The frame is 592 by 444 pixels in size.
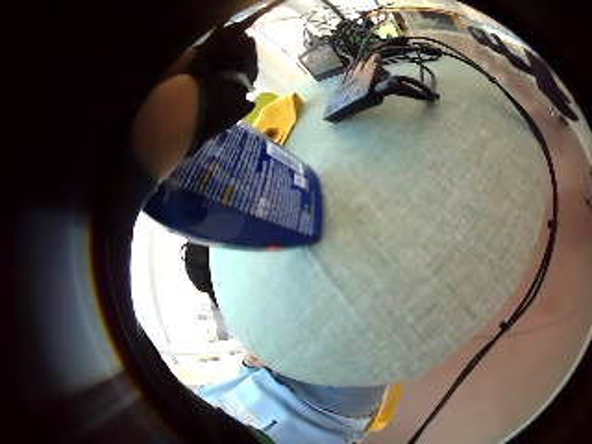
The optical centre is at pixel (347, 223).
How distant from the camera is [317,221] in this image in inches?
4.69

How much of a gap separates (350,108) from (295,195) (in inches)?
3.91

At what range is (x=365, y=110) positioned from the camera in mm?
121

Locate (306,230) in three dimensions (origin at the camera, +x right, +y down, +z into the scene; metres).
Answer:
(-0.030, 0.005, 0.109)

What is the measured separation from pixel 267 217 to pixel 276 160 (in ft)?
0.145

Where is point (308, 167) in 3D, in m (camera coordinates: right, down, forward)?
(-0.035, -0.051, 0.128)

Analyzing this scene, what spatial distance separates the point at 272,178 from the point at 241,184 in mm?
23

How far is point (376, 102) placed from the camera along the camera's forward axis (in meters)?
0.105

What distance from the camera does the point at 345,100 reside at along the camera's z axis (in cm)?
11.5

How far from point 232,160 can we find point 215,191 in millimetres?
23

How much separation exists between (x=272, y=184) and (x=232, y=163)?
1.22 inches

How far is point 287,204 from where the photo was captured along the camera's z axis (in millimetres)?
99

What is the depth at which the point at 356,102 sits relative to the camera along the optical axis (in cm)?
10.8

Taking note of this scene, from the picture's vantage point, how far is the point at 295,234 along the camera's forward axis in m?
0.103

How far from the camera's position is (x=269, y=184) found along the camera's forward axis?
0.089m

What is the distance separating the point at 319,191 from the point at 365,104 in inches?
3.64

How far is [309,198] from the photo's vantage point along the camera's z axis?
0.117 meters

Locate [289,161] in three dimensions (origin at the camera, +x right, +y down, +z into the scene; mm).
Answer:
(-45, -49, 108)
